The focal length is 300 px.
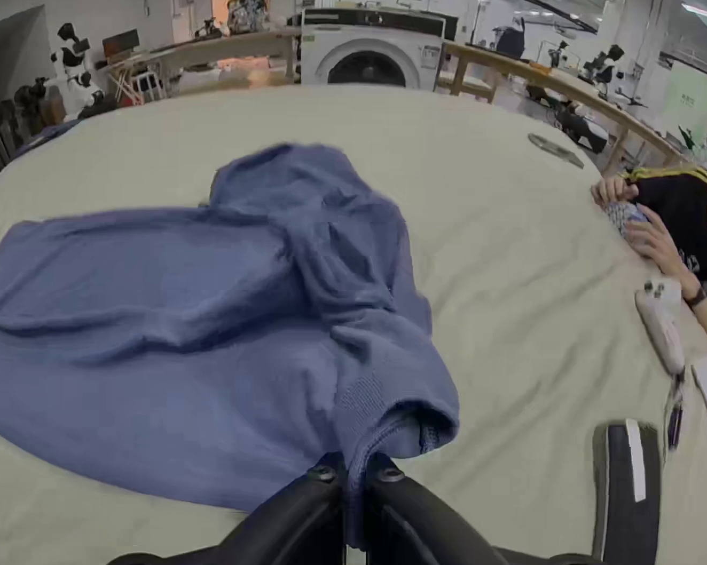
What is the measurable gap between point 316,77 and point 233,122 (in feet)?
3.011

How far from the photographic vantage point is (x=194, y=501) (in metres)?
0.122

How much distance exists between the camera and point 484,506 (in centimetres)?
13.6

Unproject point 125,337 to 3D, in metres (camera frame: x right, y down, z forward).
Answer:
(-0.169, 0.035, 0.181)

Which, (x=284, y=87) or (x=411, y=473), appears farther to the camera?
(x=284, y=87)

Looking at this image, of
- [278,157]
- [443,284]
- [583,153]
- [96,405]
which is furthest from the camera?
[583,153]

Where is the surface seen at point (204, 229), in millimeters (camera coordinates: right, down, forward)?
(-149, -57, 281)

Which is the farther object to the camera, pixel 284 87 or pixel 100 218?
pixel 284 87

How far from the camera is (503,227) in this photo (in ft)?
1.065

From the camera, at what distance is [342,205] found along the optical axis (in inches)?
11.14

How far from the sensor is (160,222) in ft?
0.940

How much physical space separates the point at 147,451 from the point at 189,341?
74 mm

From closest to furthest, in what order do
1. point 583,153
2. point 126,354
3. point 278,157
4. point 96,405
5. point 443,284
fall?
1. point 96,405
2. point 126,354
3. point 443,284
4. point 278,157
5. point 583,153

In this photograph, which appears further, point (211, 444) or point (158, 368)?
point (158, 368)

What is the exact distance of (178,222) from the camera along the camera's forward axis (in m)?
0.288

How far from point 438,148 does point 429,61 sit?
100.4 centimetres

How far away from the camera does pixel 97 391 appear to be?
0.159m

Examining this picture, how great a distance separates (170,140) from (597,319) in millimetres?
708

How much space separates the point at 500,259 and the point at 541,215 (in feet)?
0.474

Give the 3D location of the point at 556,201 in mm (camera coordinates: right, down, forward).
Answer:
(311, -135, 396)

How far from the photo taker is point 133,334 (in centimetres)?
17.8

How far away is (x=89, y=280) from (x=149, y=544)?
0.218m

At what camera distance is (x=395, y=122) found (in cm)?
54.3
